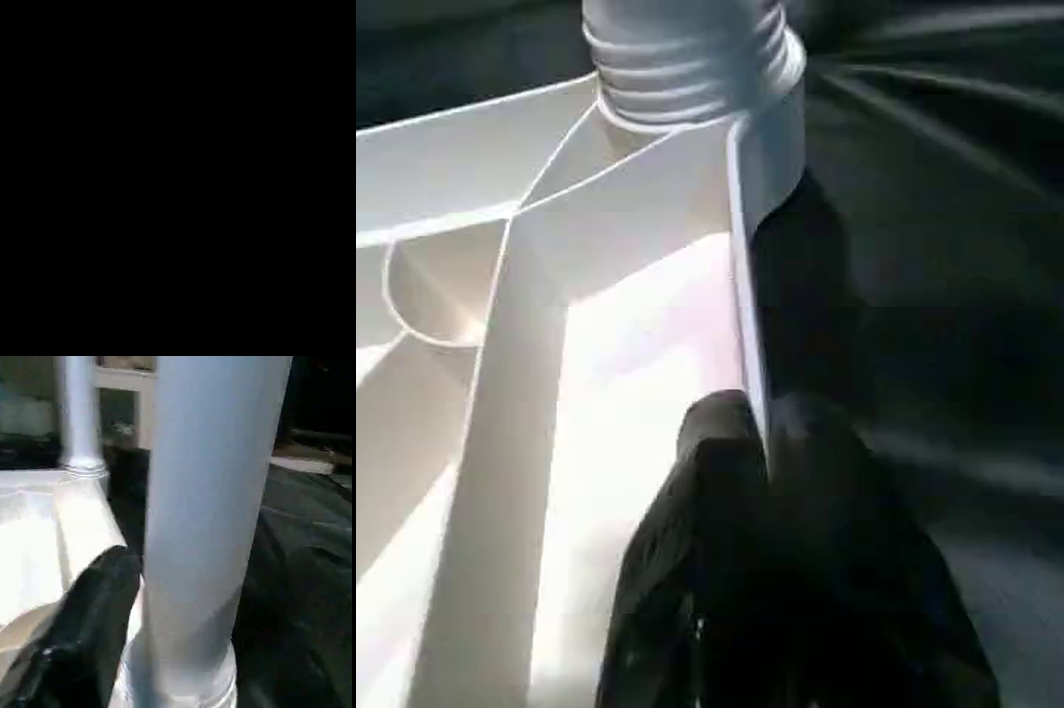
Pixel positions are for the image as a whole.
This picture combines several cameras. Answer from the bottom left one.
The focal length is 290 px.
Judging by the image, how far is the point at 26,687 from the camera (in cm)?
4.2

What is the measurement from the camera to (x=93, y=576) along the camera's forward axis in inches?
2.43

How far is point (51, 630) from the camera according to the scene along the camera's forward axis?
4.9 centimetres

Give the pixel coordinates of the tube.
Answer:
(201, 502)

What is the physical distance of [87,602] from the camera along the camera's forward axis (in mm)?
55

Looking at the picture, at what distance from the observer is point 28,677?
4.3cm

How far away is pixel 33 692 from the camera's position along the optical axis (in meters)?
0.042
